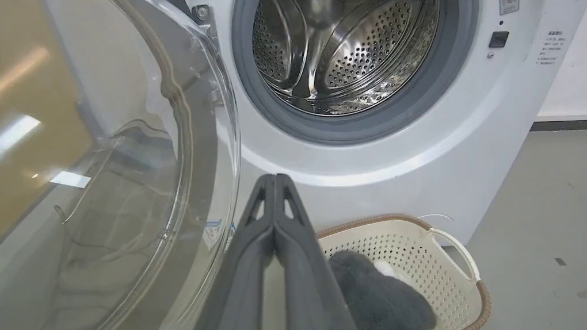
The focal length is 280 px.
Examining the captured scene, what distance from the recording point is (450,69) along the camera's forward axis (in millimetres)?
430

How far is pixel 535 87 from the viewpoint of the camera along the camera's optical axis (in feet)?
1.402

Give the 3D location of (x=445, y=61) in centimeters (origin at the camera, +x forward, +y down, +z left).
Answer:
(42.6, -15.4, -22.6)

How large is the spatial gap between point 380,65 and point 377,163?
0.373m

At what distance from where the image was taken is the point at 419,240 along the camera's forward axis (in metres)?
0.573

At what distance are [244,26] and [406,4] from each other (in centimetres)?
52.9

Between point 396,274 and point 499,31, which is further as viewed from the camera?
point 396,274

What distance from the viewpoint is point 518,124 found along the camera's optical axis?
468mm

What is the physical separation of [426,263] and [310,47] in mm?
596

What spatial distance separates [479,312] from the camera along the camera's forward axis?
43.1 centimetres

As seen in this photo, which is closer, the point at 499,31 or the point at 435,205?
the point at 499,31

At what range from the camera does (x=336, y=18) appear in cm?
73.6

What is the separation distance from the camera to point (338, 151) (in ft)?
1.695

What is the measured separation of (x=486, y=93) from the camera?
0.454 m

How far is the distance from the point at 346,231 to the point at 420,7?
0.577m

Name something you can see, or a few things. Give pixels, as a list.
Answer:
- door glass (105, 184)

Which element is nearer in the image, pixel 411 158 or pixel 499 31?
pixel 499 31

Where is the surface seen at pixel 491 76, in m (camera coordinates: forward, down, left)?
(0.437, -0.135, -0.302)
